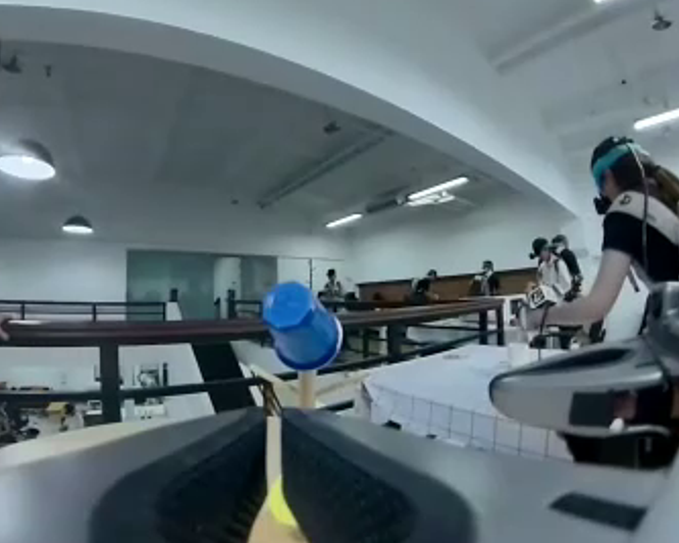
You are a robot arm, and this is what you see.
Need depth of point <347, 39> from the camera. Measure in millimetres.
Around 1533 millimetres.
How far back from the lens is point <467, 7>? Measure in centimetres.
Around 239.3 centimetres.
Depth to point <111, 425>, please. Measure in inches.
Around 23.2 inches.
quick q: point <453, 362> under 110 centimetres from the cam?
No.
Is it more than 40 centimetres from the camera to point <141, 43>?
Yes.
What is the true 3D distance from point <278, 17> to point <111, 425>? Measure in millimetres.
Around 1811 millimetres.
